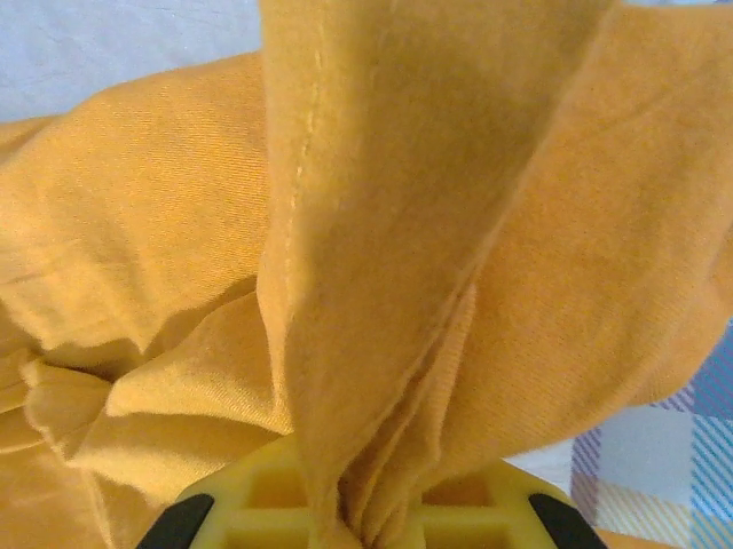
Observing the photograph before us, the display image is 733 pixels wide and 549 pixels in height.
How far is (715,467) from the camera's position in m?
0.414

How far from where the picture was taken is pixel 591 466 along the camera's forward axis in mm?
500

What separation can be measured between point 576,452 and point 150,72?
0.532 metres

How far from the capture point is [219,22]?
0.275 m

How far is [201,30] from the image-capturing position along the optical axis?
0.881 ft

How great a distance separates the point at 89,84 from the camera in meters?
0.236

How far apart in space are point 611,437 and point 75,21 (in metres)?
0.587

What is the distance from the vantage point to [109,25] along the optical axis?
24.2 centimetres

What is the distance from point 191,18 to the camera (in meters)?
0.266

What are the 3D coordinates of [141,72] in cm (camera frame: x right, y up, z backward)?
(-12.4, 11.5, -25.2)

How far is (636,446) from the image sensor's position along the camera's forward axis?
47.0cm

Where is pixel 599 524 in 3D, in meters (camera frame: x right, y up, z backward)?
(0.260, -0.271, -0.485)

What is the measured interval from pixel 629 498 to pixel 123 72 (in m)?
0.580

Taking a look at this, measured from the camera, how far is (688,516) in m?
0.423

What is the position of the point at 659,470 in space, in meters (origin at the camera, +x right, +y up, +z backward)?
(0.300, -0.196, -0.449)
